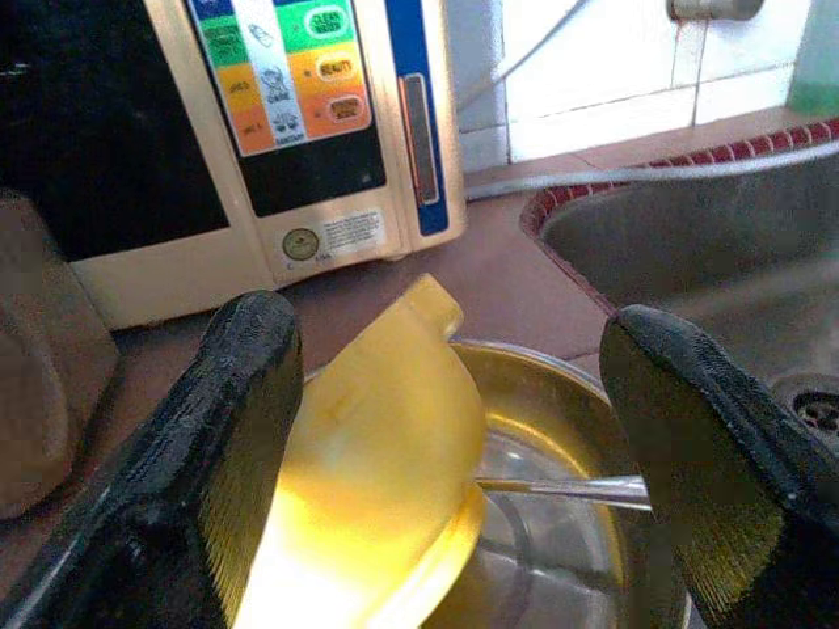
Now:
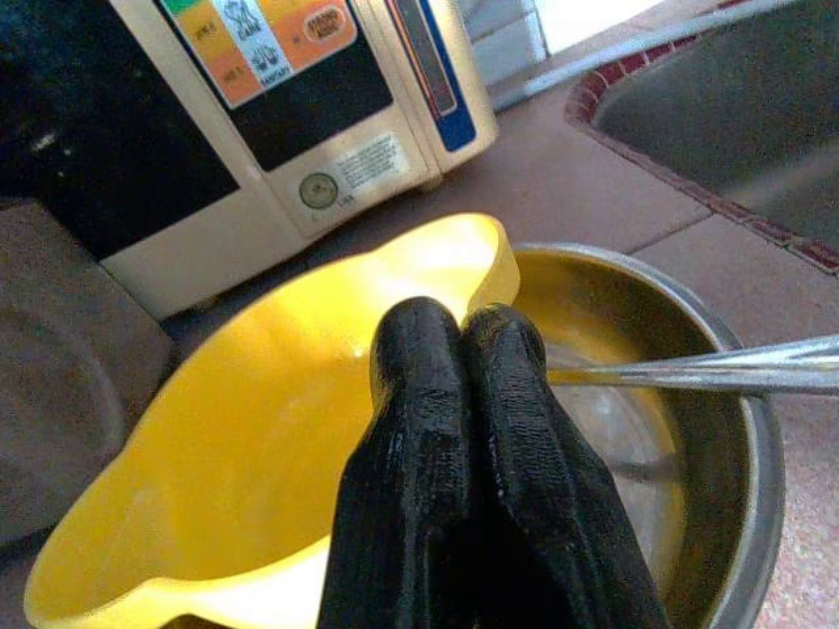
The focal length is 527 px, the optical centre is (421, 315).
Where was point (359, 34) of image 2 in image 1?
[372, 123]
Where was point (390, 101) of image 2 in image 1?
[383, 183]
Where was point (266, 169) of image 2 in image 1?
[259, 215]
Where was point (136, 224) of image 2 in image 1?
[117, 237]
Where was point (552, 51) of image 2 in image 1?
[514, 160]
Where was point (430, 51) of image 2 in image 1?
[426, 150]
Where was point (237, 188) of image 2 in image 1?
[227, 225]
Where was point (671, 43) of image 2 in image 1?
[611, 183]
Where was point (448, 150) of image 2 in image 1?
[422, 233]
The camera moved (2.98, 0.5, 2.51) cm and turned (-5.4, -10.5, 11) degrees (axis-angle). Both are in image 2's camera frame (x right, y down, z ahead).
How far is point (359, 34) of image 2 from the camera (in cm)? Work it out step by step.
Same point in image 1: (372, 123)
Lens distortion: small
With the camera's turn undone = (372, 123) rotated by (5.4, 10.5, -11) degrees = (426, 70)
Disparity in x = 426 − 359 = 67 px
Pixels from centre = 426 − 421 = 5 px
Depth = (focal length × move right − pixels from centre × move ahead) ÷ disparity = (527 × 2.98 − 5 × 2.51) ÷ 67 = (1570.46 − 12.55) ÷ 67 = 1557.91 ÷ 67 = 23.3 cm
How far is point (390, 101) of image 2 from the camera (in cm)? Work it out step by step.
Same point in image 1: (383, 183)
Lens distortion: small
With the camera's turn undone = (383, 183) rotated by (5.4, 10.5, -11) degrees = (450, 130)
Disparity in x = 450 − 390 = 60 px
Pixels from centre = 450 − 421 = 29 px
Depth = (focal length × move right − pixels from centre × move ahead) ÷ disparity = (527 × 2.98 − 29 × 2.51) ÷ 60 = (1570.46 − 72.79) ÷ 60 = 1497.67 ÷ 60 = 25.0 cm
